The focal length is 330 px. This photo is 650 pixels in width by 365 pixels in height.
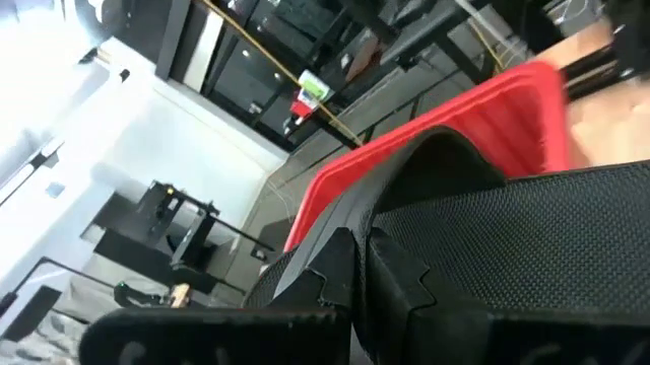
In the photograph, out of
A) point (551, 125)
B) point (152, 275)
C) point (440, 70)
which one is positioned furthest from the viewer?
point (152, 275)

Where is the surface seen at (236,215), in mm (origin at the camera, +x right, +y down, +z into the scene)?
(-1332, 428, 4768)

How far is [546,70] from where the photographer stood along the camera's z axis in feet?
1.111

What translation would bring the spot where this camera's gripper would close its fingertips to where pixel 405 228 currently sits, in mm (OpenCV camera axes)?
(27, 1, 46)

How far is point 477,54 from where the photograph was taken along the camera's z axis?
2.143 metres

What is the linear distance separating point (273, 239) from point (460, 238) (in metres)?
3.927

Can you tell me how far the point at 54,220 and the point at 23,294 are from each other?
933 millimetres

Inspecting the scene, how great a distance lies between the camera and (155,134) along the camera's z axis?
4.285 m

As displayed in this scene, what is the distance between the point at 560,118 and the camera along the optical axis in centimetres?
29.6

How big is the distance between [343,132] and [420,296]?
334.9 centimetres

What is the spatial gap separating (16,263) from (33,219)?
45.6 cm

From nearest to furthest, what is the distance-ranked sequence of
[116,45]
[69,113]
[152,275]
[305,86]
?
[305,86] → [152,275] → [69,113] → [116,45]

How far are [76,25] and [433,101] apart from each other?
3292mm

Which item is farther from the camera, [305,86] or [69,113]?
[69,113]

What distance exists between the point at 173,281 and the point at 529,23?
10.795 ft

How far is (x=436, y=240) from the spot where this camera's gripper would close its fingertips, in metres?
0.056

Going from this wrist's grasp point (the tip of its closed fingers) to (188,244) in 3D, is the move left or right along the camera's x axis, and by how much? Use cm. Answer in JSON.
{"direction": "left", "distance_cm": 124.1}

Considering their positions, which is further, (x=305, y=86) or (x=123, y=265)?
(x=123, y=265)

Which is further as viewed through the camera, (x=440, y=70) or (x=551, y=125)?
(x=440, y=70)

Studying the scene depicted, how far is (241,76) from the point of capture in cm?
455.0

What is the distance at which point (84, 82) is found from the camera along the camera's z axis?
364.3cm

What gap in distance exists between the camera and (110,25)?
3.461 meters

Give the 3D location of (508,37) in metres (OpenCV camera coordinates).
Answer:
(0.453, -0.375, 0.819)

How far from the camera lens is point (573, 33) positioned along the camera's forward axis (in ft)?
2.173

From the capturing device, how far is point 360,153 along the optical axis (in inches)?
22.41

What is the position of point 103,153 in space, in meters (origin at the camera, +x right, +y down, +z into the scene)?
(-2.655, -0.383, 3.847)

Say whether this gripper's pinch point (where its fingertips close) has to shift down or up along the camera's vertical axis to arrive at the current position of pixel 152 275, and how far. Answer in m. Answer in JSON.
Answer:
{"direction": "down", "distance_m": 0.819}
